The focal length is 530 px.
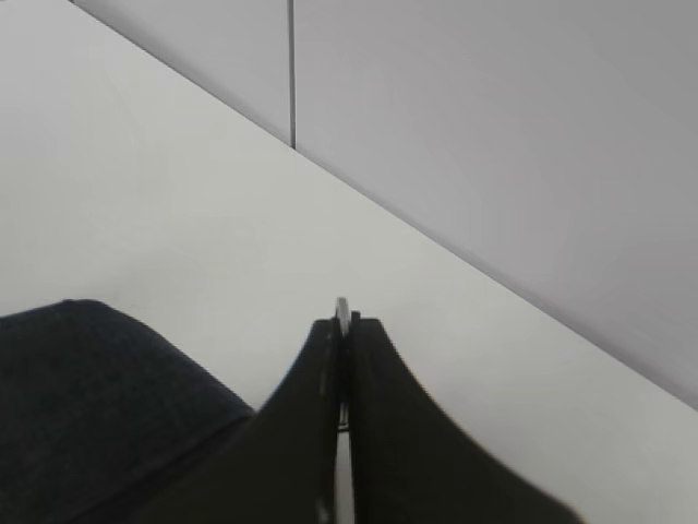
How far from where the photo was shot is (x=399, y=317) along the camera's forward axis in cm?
36.1

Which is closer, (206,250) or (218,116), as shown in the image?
(206,250)

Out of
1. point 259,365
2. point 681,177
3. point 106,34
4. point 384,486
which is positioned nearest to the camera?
point 384,486

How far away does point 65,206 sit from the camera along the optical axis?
415mm

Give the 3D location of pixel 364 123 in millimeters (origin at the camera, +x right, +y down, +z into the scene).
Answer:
(10, -88, 399)

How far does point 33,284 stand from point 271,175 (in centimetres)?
19.2

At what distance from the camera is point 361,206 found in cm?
43.3

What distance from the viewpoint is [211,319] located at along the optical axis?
0.353m

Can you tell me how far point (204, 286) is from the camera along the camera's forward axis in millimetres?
371

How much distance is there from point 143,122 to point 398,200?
0.818ft

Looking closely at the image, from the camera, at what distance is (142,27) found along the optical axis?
0.558 meters

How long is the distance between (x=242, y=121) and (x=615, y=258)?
0.339 meters

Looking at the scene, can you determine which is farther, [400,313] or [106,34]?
[106,34]

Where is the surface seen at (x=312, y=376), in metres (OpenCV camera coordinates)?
(-0.007, 0.023, 0.090)

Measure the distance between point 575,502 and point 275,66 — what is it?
1.199ft

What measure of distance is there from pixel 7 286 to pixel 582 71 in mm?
373

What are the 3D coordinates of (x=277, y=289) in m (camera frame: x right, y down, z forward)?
(-0.051, 0.034, 0.372)

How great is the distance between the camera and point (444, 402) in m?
0.321

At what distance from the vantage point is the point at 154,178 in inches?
17.43

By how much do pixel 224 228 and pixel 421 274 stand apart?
0.504 feet

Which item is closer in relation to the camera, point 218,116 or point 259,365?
point 259,365

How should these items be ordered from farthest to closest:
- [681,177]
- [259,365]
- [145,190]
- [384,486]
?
1. [145,190]
2. [259,365]
3. [681,177]
4. [384,486]

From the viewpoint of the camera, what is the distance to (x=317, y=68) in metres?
0.401
